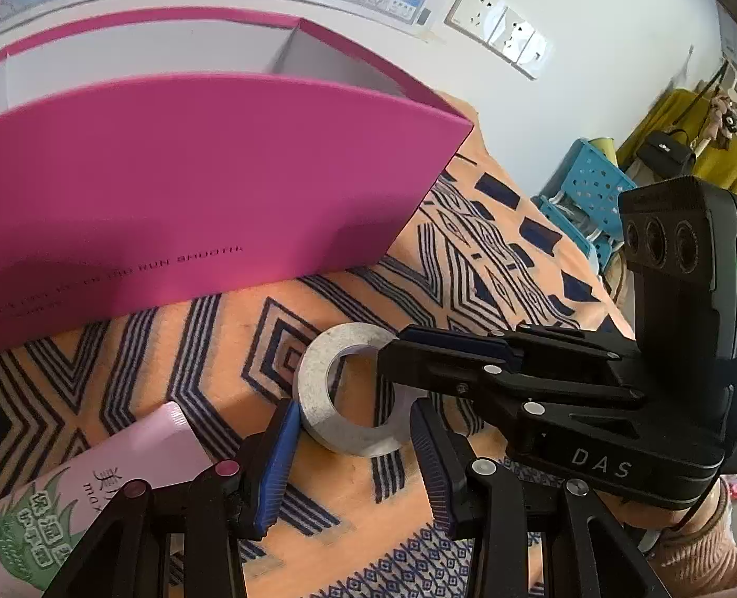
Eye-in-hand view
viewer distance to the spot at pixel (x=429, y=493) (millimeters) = 81
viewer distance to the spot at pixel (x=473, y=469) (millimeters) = 71
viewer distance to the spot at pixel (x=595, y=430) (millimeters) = 76
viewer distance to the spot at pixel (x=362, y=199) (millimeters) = 141
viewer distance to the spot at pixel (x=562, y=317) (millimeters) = 248
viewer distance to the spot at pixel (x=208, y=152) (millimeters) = 82
